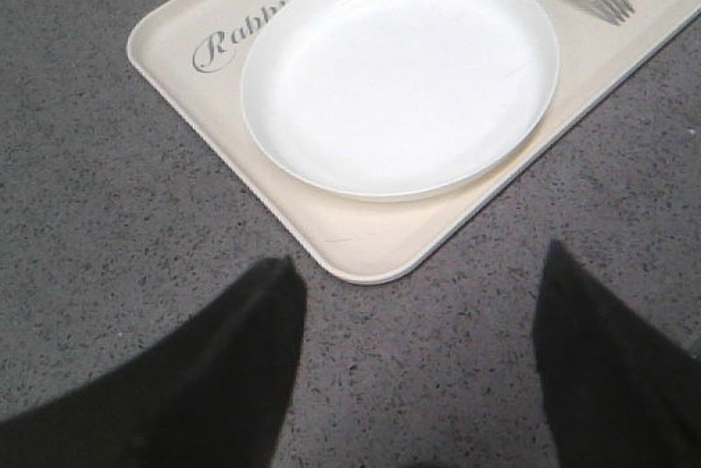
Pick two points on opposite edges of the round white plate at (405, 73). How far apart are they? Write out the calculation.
True span ~ 18.0 cm
Opposite edges: (243, 78), (556, 78)
Span in pixels = 556 - 243 = 313 px
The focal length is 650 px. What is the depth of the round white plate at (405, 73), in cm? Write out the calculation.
Distance = focal length * true span / span in pixels = 650 * 18.0 / 313 = 37.4 cm
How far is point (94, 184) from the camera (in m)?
0.377
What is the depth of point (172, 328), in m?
0.317
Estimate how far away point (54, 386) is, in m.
0.308
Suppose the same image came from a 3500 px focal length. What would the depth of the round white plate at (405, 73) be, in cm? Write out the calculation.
Distance = focal length * true span / span in pixels = 3500 * 18.0 / 313 = 201.3 cm
